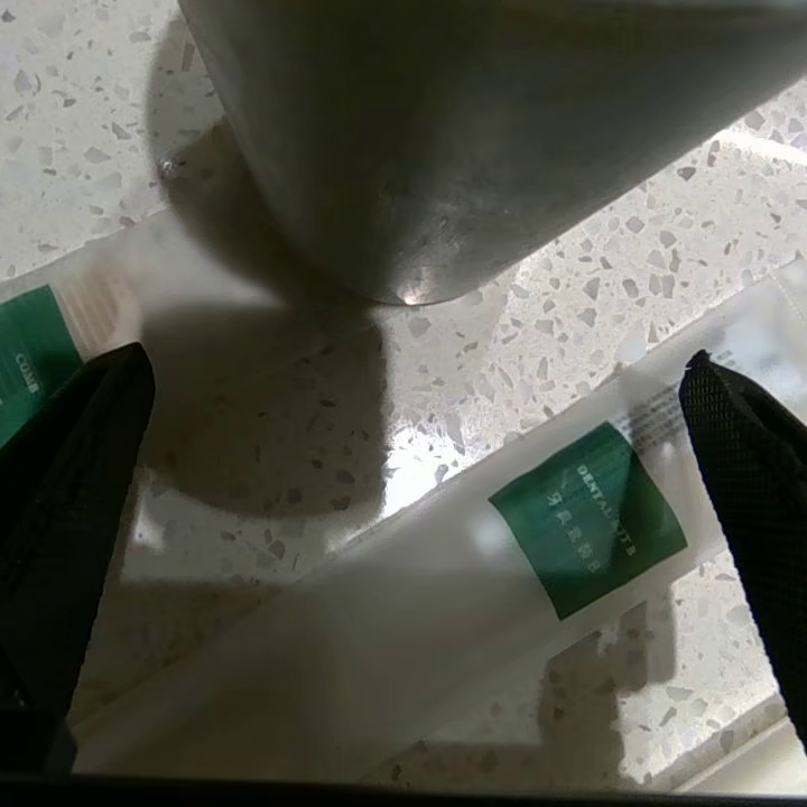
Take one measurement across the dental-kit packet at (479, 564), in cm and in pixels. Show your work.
True size ≈ 3.8 cm
Edge pixels: (434, 490), (540, 664)
Apparent size = √((540 − 434)² + (664 − 490)²) = 204 px
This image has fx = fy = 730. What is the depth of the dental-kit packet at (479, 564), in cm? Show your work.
Distance from the camera = focal length × true size ÷ apparent size = 730 × 3.8 ÷ 204 = 13.6 cm
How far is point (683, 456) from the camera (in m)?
0.135
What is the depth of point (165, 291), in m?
0.144
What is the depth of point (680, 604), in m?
0.144
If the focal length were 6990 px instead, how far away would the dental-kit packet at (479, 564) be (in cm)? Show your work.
Distance from the camera = focal length × true size ÷ apparent size = 6990 × 3.8 ÷ 204 = 130.2 cm
